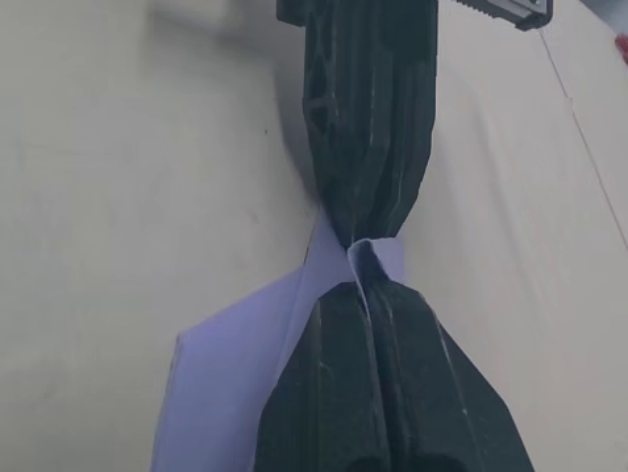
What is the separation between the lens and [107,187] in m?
0.113

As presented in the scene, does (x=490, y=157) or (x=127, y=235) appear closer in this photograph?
(x=127, y=235)

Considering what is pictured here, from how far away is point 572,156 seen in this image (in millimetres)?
290

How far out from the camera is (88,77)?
0.125 metres

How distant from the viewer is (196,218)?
0.121 m

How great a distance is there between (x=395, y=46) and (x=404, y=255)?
0.191 ft

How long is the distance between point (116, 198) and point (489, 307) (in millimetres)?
119

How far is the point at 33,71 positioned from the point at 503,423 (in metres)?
0.119

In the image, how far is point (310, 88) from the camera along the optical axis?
0.142 metres

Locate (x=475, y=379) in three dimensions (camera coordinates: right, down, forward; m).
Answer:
(0.022, 0.019, 0.068)

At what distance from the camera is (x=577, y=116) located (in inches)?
13.09

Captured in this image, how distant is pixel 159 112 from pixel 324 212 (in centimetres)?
5.1

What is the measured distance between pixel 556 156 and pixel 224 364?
0.239 metres

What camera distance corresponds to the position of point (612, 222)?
10.88 inches

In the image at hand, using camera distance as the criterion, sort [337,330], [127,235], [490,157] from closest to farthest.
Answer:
[337,330], [127,235], [490,157]

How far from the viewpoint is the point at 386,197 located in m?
0.137

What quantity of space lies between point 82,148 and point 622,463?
0.191 meters

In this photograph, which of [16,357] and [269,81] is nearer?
[16,357]

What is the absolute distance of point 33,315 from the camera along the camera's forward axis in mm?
93

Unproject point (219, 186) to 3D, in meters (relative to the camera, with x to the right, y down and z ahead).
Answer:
(-0.024, -0.012, 0.129)

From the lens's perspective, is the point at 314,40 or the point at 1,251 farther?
the point at 314,40

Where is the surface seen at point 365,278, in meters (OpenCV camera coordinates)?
(0.010, 0.008, 0.099)

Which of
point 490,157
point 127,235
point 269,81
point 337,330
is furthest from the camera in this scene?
point 490,157
